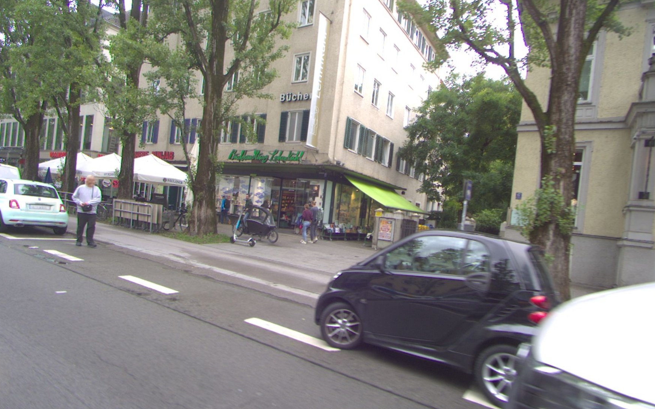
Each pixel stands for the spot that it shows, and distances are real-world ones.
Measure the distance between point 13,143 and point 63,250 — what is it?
46.1 meters

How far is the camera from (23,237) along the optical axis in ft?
33.9

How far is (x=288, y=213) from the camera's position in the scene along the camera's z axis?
76.6 ft

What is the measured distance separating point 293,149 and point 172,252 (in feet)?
36.6

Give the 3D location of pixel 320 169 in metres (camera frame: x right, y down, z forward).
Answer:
(-0.35, -1.71, 19.05)

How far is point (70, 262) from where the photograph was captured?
24.7ft

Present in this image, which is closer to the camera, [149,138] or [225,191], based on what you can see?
[225,191]

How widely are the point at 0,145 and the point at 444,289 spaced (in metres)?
58.4

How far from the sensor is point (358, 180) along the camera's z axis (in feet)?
65.5

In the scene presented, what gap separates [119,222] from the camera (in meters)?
15.7

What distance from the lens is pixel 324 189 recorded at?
18768mm

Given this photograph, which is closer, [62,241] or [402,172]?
[62,241]

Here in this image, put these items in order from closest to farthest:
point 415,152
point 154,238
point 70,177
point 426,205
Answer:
point 154,238
point 70,177
point 415,152
point 426,205

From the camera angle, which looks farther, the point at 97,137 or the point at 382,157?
the point at 97,137

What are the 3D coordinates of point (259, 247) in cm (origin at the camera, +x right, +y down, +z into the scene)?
(-236, 147, 1301)

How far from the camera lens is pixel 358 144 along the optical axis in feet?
70.0

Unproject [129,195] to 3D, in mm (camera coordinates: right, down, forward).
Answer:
(-9171, -384, 17419)

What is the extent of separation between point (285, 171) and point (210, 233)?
23.6 feet

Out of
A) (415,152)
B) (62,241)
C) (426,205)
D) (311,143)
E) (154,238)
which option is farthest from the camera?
(426,205)

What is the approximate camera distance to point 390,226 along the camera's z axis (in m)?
16.7

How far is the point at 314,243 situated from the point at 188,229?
5.17m

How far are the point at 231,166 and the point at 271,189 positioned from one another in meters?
3.31

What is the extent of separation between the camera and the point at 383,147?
2394cm
